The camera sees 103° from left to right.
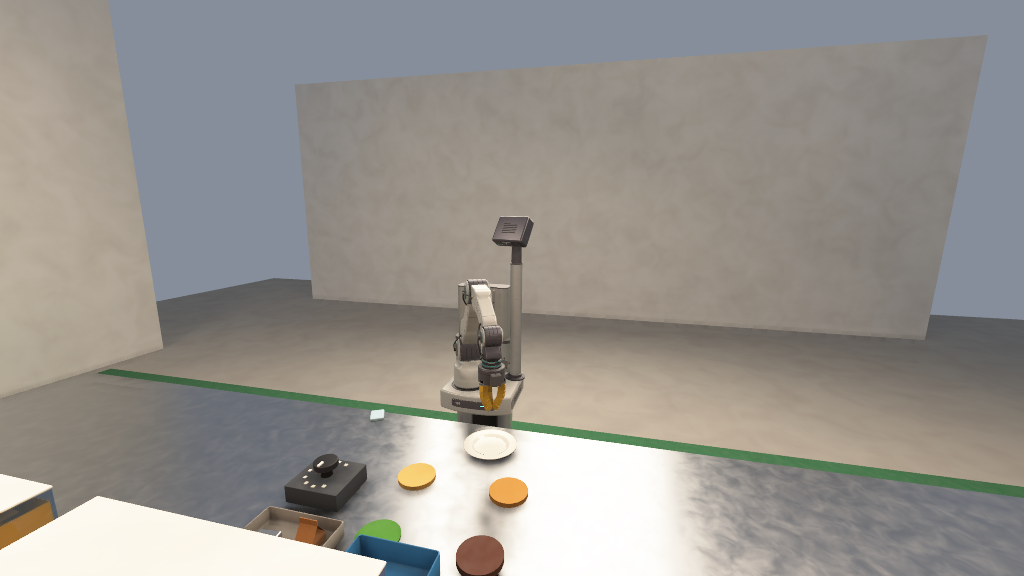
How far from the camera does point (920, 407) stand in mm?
3438

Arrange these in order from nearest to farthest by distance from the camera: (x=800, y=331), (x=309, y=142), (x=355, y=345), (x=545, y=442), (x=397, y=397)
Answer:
(x=545, y=442) → (x=397, y=397) → (x=355, y=345) → (x=800, y=331) → (x=309, y=142)

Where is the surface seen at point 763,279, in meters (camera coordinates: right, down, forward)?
(3.450, -0.117, 5.584)

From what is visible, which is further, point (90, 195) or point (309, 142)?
point (309, 142)

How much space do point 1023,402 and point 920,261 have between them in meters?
2.181

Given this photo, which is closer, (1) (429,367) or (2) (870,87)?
(1) (429,367)

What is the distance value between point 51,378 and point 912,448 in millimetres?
7104

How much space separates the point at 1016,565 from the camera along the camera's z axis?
92.8 centimetres

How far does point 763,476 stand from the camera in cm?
123.3

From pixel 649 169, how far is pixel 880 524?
5233mm

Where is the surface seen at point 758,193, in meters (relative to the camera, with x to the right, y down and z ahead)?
(3.277, -1.256, 5.410)

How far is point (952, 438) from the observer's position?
116.81 inches

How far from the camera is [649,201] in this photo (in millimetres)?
5742

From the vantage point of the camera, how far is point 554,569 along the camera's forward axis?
90.7cm

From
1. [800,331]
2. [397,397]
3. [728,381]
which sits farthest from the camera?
[800,331]

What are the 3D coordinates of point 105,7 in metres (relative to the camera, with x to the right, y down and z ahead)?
(-3.997, -2.758, 4.002)

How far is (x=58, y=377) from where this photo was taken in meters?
3.803

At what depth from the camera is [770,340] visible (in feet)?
17.065

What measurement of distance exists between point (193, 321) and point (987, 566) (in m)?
7.471

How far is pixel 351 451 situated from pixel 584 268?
511.8 cm

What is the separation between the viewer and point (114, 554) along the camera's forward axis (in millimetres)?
583

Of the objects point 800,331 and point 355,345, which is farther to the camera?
point 800,331

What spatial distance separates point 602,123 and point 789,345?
148.19 inches
